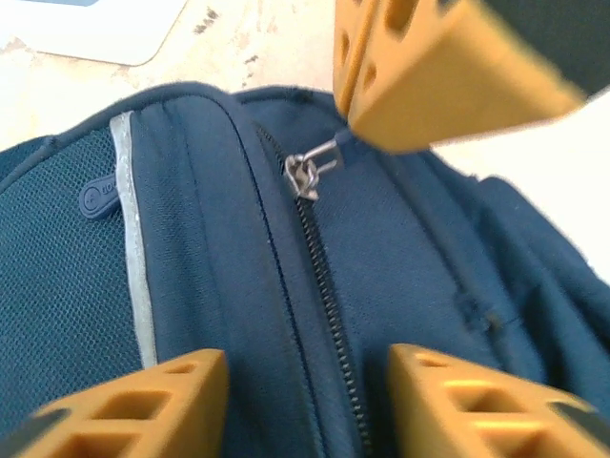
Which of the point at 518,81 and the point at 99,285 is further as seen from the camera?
the point at 99,285

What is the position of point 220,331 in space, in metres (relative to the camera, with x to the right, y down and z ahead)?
(-0.022, 0.028, 0.100)

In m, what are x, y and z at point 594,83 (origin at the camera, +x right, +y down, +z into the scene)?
(0.050, -0.024, 0.062)

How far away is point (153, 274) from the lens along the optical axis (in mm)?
113

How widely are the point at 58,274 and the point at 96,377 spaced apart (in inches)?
1.58

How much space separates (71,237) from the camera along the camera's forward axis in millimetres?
133

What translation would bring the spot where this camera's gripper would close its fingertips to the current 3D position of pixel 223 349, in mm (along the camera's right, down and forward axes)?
(-21, -2, 4)

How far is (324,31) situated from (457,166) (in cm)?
15.4

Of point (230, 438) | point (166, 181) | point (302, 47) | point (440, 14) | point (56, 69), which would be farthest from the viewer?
point (56, 69)

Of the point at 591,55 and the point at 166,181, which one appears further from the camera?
the point at 166,181

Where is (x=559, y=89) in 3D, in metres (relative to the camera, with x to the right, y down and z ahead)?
(0.043, -0.023, 0.062)

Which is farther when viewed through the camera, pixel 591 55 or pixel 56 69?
pixel 56 69

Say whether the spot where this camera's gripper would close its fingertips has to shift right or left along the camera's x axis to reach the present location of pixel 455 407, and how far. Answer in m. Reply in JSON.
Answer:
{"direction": "right", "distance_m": 0.025}

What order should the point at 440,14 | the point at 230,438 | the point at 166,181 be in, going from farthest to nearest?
the point at 166,181
the point at 230,438
the point at 440,14

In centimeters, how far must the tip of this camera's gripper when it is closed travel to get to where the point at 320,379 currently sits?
1.4

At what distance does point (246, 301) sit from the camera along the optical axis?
9.6 centimetres

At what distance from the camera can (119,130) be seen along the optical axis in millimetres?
133

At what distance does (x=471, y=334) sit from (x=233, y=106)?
0.318ft

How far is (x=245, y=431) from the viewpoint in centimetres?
9.1

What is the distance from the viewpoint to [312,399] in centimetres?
7.9

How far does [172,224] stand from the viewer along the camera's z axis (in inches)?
4.58

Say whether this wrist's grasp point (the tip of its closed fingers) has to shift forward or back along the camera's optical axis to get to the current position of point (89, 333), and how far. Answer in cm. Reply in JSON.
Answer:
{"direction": "forward", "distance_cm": 2.6}

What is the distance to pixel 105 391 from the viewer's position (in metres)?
0.070

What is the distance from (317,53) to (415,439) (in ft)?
0.898

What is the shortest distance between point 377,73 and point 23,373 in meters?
0.143

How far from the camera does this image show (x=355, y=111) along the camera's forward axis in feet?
0.264
